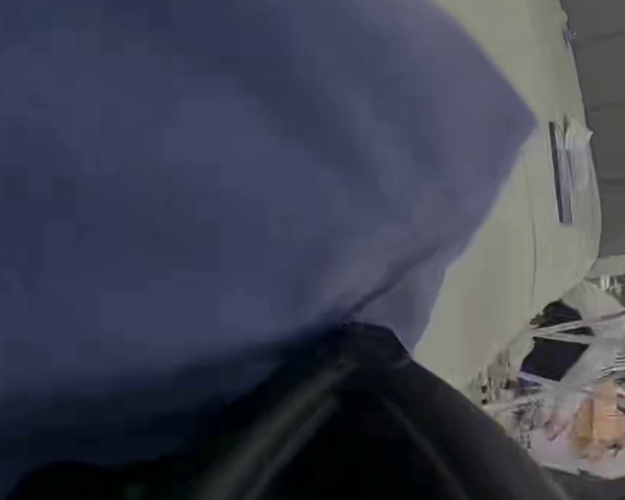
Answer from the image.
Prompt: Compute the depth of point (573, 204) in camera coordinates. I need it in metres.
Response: 0.623 metres.

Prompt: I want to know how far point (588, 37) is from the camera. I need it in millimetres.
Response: 713 millimetres.

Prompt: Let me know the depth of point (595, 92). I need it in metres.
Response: 0.724 metres.

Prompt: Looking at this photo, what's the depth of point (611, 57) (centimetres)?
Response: 69.0 centimetres.

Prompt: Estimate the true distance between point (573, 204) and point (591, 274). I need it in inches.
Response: 10.8 inches.

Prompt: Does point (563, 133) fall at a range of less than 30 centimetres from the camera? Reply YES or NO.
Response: NO.

